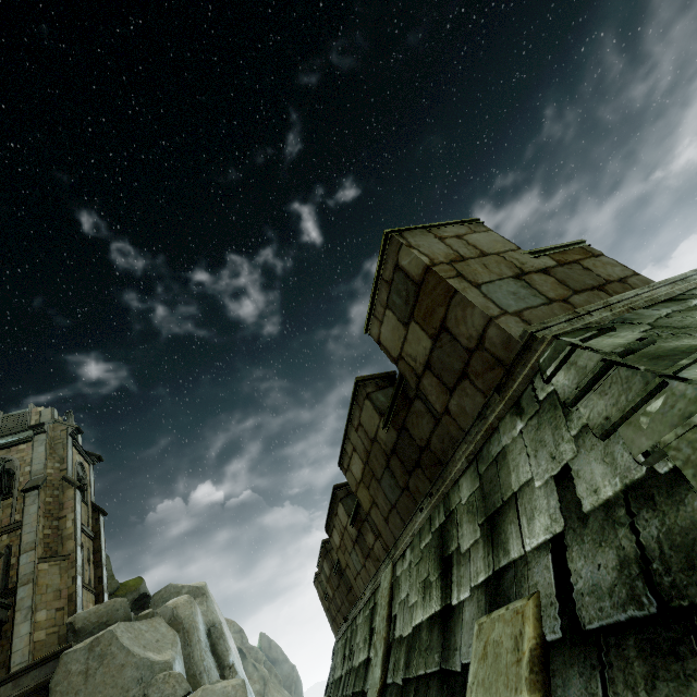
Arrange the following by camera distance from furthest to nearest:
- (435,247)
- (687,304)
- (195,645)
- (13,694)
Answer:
(195,645) → (13,694) → (435,247) → (687,304)

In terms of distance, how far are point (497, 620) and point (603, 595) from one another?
92 centimetres

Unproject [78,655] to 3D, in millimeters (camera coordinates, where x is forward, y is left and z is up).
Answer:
(15477, 11970, -13615)

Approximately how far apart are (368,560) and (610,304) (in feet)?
20.7

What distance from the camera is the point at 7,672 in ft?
51.9

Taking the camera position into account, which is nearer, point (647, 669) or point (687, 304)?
point (647, 669)

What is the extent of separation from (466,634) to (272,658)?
87749 mm

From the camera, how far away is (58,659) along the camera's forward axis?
625 inches

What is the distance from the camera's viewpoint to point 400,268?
11.5 feet

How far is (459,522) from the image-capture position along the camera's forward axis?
3.01m

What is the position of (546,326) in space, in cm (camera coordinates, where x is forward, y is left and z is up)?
(244, -138, 16)

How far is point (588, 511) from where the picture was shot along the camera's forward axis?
1542mm

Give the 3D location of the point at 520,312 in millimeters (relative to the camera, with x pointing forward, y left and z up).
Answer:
(2826, -1391, 296)

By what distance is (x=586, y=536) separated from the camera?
4.99 feet

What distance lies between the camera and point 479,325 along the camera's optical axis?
279 centimetres

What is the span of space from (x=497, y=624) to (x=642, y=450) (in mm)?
1392

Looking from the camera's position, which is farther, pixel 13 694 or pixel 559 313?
pixel 13 694

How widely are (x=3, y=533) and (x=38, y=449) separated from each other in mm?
5287

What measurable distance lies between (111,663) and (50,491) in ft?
37.7

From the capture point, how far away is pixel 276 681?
6044 centimetres

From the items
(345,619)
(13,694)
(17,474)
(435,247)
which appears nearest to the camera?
(435,247)

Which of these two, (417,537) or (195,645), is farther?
(195,645)

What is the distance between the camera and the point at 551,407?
6.52 ft
